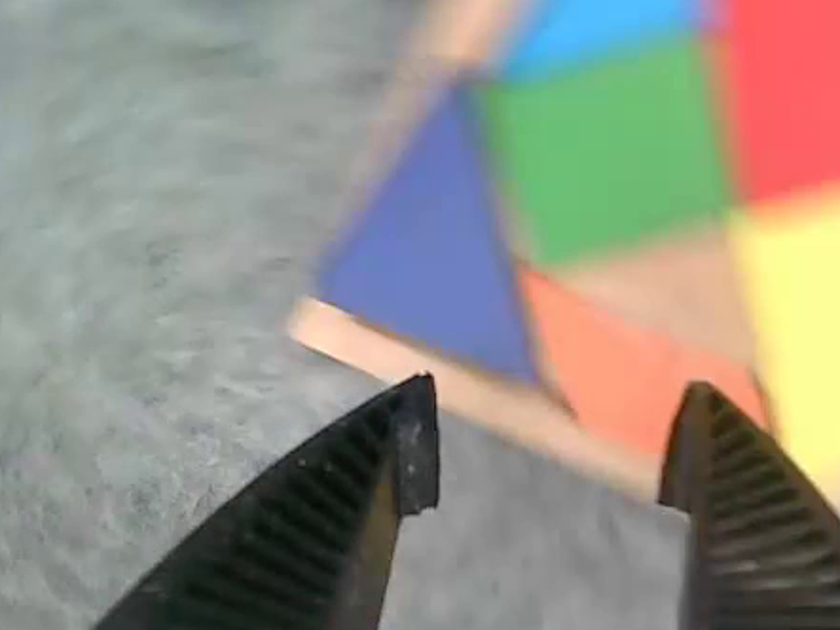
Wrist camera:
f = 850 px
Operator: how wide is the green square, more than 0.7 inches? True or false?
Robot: true
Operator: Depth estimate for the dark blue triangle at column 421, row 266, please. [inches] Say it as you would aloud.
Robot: six inches
